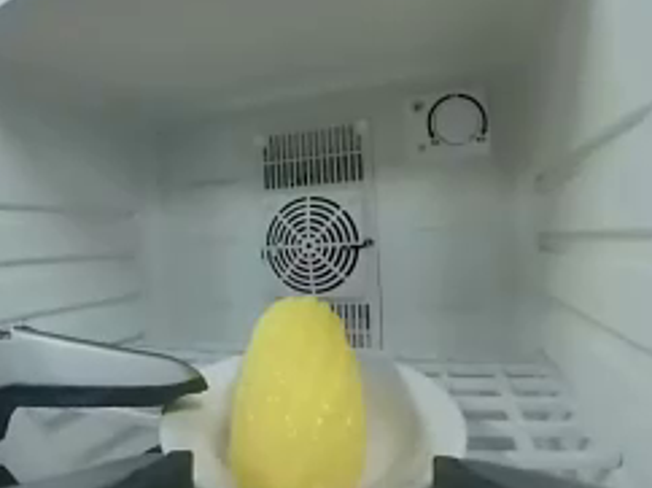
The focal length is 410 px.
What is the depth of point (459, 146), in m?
0.314
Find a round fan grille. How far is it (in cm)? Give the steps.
Position in the image: (313, 241)
Opposite edges: (279, 210), (346, 277)
Size in pixels = sqrt((346 - 279)**2 + (277 - 210)**2) = 95 px
Actual size ~ 8.3 cm
Distance from the camera = focal length * actual size / size in pixels = 410 * 8.3 / 95 = 35.8 cm
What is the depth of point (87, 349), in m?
0.133
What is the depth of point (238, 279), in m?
0.374
